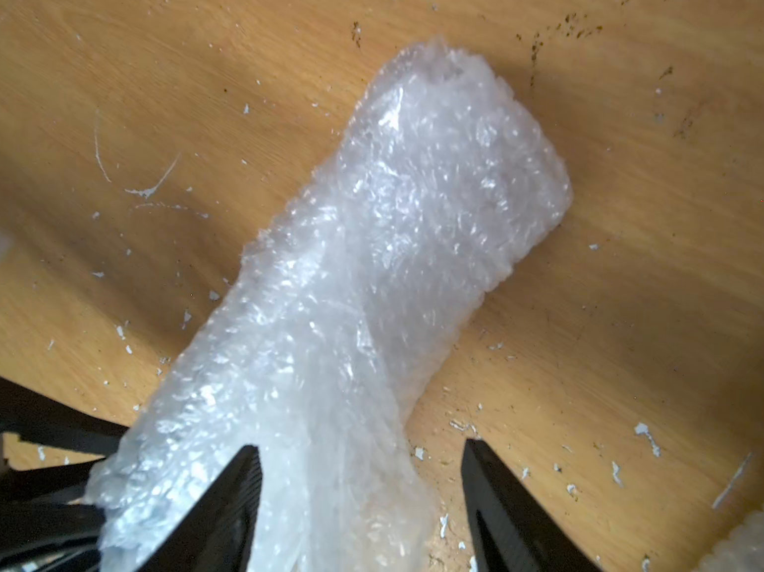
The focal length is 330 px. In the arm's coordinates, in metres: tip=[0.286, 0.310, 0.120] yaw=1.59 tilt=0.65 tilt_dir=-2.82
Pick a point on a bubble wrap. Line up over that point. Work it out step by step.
Bubble wrap: pixel (440, 191)
Going straight down, the gripper lands at: (394, 391)
Gap right in the image: about 0.028 m
Gap up in the image: about 0.091 m
Image right, in the arm's axes = (cos(yaw), sin(yaw)) = (cos(1.59), sin(1.59)) = (-0.019, 1.000)
Image up, in the arm's axes = (-sin(yaw), cos(yaw)) = (-1.000, -0.019)
Move = gap right * image right + gap up * image up = 0.028 * (-0.019, 1.000) + 0.091 * (-1.000, -0.019) = (-0.092, 0.026) m
Target = tip + move = (0.286, 0.310) + (-0.092, 0.026) = (0.194, 0.336) m
Length of the move = sqrt((-0.092)^2 + 0.026^2) = 0.096 m
Lined up already (within 0.02 m)? 0.096 >= 0.02, so no
